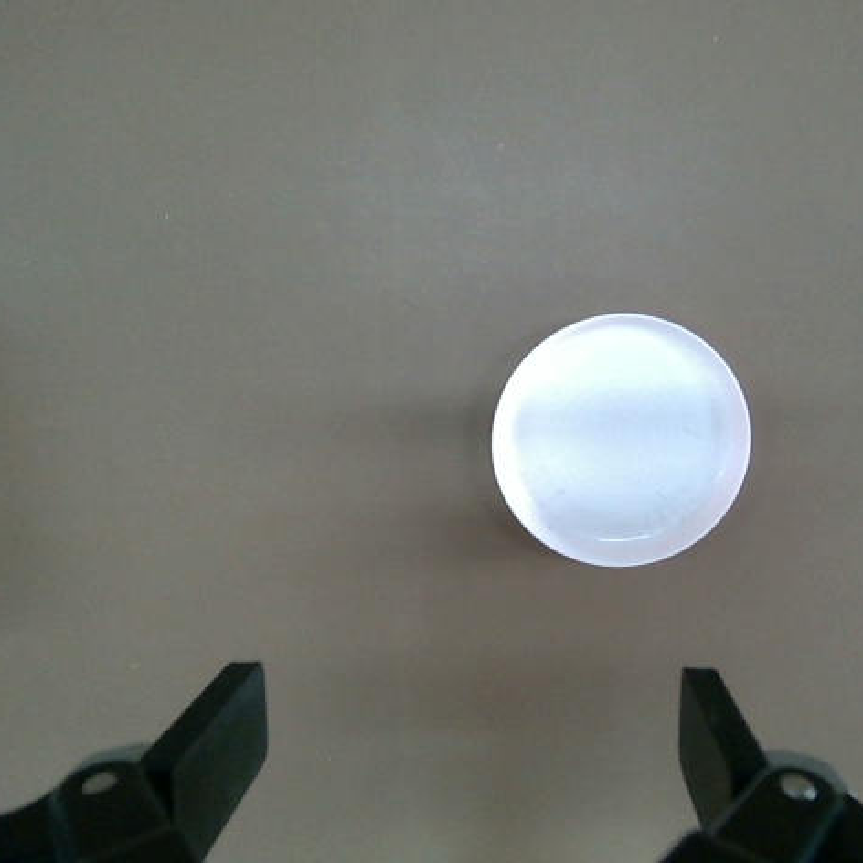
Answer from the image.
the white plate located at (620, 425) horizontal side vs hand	right
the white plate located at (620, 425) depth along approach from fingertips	36.2 cm
